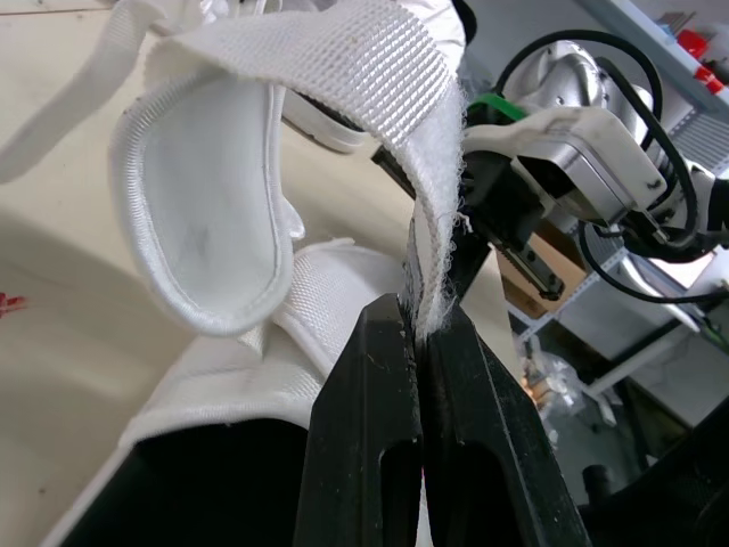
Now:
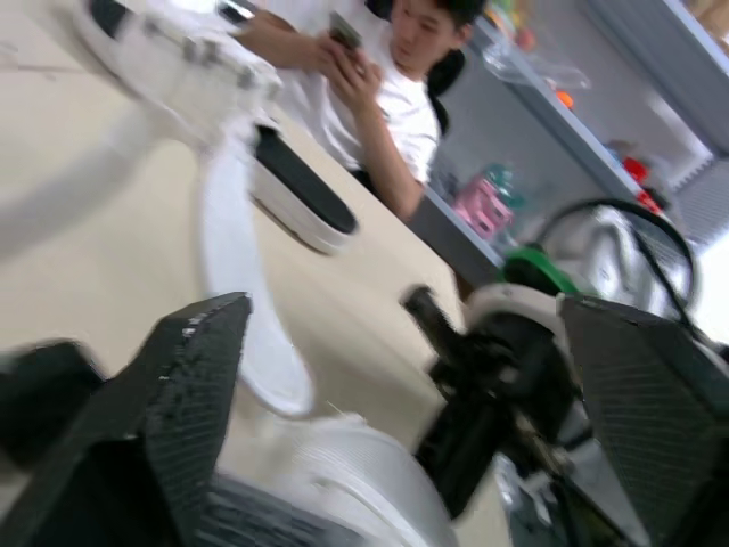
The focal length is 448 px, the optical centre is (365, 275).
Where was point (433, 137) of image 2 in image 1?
[460, 42]
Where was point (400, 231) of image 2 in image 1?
hidden
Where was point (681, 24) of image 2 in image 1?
out of view
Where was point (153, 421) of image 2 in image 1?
on the gripper
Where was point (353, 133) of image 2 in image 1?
hidden
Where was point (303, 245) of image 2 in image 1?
[322, 147]
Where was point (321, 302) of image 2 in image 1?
[339, 190]
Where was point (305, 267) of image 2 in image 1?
[323, 163]
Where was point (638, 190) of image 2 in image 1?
[695, 66]
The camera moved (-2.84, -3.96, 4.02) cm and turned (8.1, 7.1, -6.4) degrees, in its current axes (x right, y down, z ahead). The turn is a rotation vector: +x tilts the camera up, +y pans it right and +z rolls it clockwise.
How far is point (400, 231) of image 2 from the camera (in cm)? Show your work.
Match in image 1: hidden, so can't triangulate
Depth ≈ 62.4 cm
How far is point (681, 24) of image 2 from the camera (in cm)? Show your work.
Match in image 1: out of view, so can't triangulate
Depth ≈ 119.4 cm
